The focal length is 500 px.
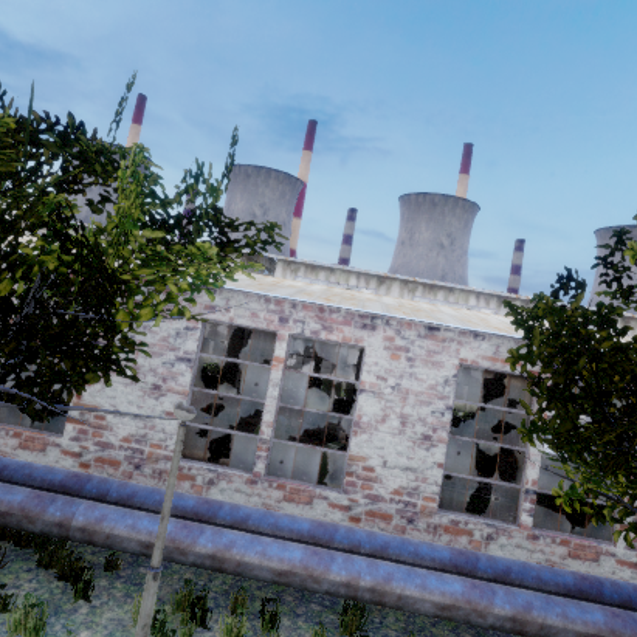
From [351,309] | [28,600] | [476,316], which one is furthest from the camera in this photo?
[476,316]

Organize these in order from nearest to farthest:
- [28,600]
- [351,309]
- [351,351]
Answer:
[28,600] < [351,309] < [351,351]

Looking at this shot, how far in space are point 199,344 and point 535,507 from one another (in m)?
8.57

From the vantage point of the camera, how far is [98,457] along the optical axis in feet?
37.5

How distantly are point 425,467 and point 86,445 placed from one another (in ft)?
24.4

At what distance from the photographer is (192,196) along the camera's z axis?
6.64 m

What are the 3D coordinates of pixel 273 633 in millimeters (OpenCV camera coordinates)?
(-616, 4409, 7496)

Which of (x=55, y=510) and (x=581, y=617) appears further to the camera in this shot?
(x=55, y=510)

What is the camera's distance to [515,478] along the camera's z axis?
1854 centimetres

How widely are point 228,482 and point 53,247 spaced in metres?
7.18

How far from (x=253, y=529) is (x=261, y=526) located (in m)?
0.14

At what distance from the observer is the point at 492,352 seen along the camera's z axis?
1068 cm

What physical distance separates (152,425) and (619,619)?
9074mm

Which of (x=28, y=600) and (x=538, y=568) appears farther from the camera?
(x=538, y=568)

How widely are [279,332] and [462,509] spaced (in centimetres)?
590

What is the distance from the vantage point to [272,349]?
77.2 feet

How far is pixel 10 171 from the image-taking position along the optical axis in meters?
4.83

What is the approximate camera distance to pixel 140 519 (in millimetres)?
8021

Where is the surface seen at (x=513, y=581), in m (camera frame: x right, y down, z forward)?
(3.19, 4.25, 8.40)

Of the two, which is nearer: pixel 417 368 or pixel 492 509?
pixel 417 368

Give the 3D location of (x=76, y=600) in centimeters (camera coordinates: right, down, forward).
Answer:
(-357, 415, 793)

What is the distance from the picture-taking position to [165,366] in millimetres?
11300

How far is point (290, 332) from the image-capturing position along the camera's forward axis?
11.1 m
